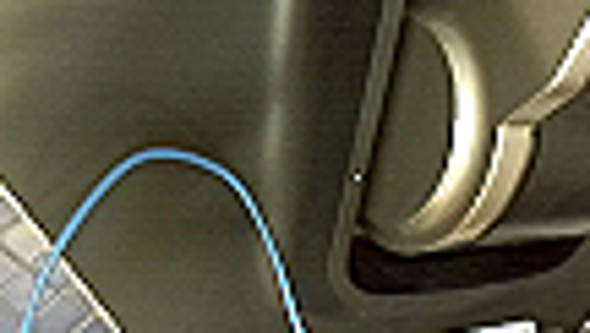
which farther the spot at pixel (346, 24) vs the spot at pixel (40, 30):
the spot at pixel (346, 24)
farther object (the spot at pixel (461, 19) | the spot at pixel (319, 221)):
the spot at pixel (319, 221)
line length the spot at pixel (122, 226) to the spot at pixel (461, 150):
0.154 metres
